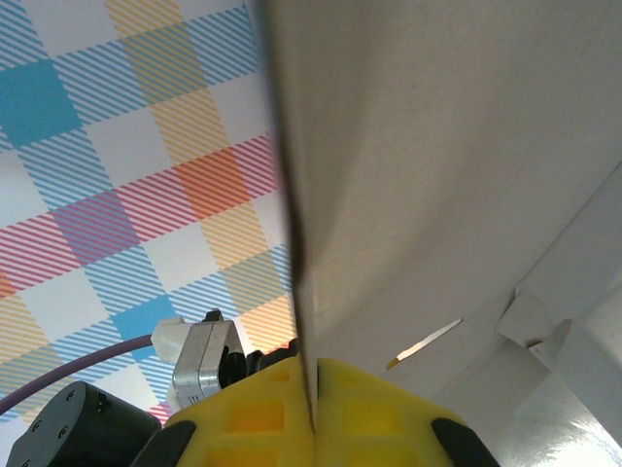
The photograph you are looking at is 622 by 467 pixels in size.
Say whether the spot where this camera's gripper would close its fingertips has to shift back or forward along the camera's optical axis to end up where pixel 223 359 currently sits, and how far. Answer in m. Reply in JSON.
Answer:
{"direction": "forward", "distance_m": 0.099}

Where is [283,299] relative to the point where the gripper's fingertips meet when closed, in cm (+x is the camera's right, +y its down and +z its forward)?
(-4.1, 7.5, 56.2)

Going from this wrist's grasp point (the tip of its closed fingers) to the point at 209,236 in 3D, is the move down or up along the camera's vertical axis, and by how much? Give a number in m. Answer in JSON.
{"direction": "up", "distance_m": 0.032}

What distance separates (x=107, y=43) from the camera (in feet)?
1.609

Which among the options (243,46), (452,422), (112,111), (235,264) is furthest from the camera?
(235,264)

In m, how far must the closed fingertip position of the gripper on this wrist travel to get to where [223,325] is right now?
0.124

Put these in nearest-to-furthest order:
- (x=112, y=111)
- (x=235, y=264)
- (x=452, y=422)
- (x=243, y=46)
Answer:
(x=452, y=422), (x=112, y=111), (x=243, y=46), (x=235, y=264)

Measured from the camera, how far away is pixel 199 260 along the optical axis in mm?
592

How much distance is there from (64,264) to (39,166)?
13.5cm

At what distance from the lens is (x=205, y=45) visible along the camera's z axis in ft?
1.730

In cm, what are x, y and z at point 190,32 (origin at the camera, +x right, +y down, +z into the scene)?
(-15.9, -27.6, 51.8)

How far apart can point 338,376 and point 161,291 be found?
55.6 cm

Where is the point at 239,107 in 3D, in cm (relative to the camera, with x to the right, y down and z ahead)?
(-9.8, -18.7, 56.0)

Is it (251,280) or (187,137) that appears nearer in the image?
(187,137)

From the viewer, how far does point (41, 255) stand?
52.1cm

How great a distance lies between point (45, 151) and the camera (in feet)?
1.624

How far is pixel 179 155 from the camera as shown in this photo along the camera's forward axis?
1.799 feet

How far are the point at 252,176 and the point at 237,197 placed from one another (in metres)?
0.040

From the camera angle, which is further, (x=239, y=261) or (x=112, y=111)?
(x=239, y=261)

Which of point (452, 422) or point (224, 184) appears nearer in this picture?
point (452, 422)

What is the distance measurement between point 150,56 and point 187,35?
5.8 cm

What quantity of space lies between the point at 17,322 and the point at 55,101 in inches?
12.15

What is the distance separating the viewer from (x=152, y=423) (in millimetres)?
238

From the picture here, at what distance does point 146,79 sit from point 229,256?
278mm

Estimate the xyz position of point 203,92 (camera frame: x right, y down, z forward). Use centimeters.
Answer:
(-14.6, -20.2, 54.1)

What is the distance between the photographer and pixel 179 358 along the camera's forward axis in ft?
0.620

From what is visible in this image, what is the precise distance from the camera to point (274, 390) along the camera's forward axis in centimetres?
7.5
